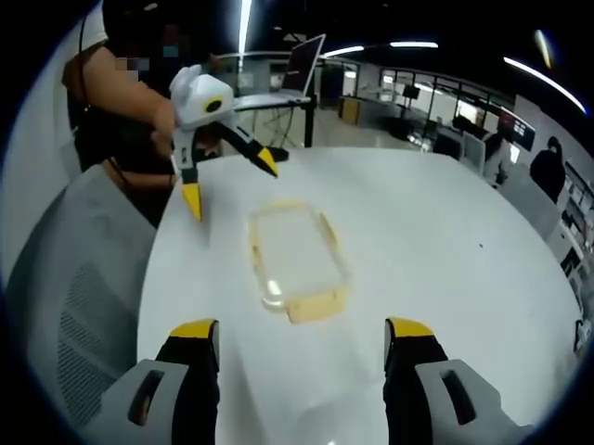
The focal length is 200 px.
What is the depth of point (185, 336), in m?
0.076
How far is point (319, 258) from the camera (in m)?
0.253
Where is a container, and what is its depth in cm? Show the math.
Position in the image: (295, 255)
Opposite edges: (255, 272), (339, 249)
Span in pixels = √((339 - 255)² + (272 - 249)²) = 87 px
Actual span ≈ 11.4 cm
Depth = focal length × actual span / span in pixels = 200 × 11.4 / 87 = 26.2 cm
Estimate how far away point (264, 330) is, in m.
0.178
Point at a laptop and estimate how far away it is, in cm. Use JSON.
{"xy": [302, 65], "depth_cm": 50.9}
